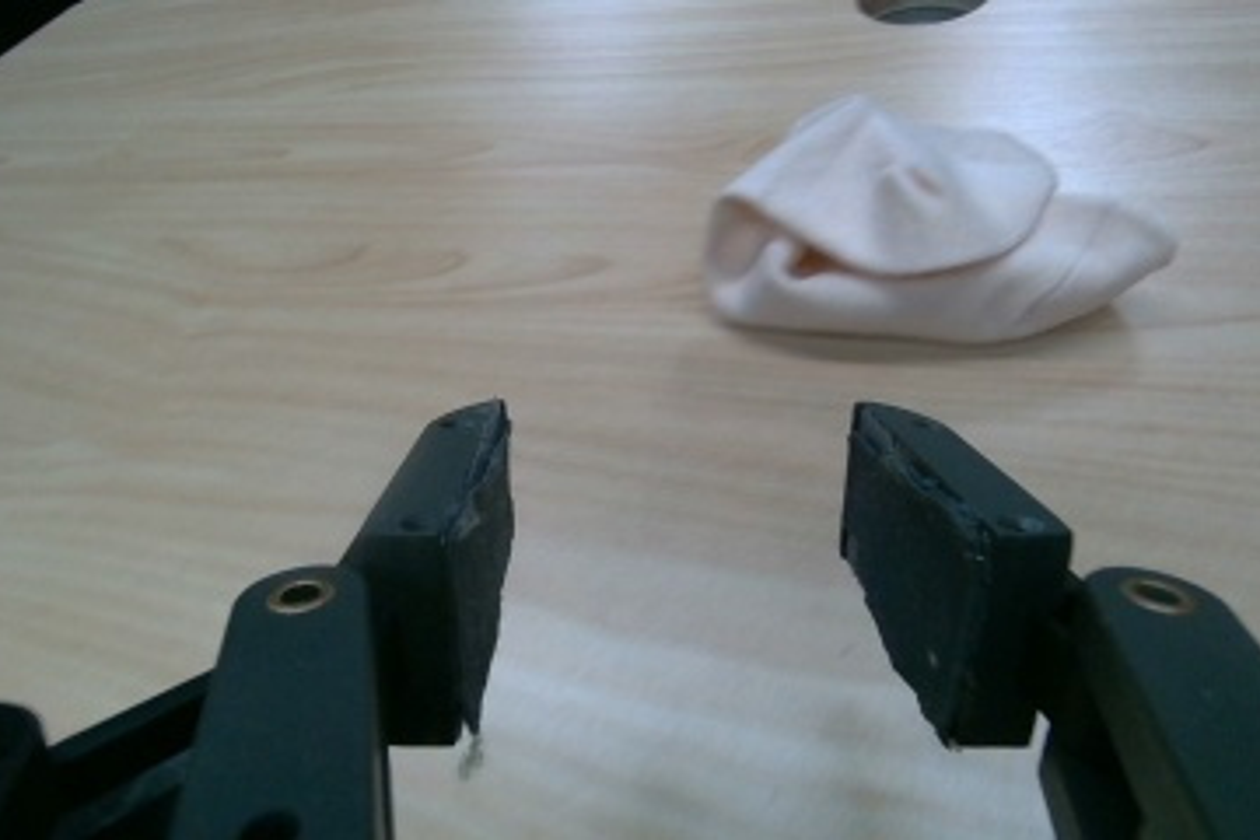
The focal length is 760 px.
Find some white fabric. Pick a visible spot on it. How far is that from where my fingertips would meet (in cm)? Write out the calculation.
Where the fingertips would meet: at (677, 478), depth ≈ 11.2 cm
White fabric: at (901, 229), depth ≈ 17.4 cm
Ahead = object depth - fingertip depth = 17.4 - 11.2 = 6.2 cm
Right of the fingertips ≈ 5.6 cm
Down from the fingertips ≈ -5.2 cm
Distance = √(ahead² + right² + down²) = √(6.2² + 5.6² + (-5.2)²) = 9.8 cm
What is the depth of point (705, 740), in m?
0.143
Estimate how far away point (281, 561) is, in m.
0.191
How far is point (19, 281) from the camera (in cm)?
30.4
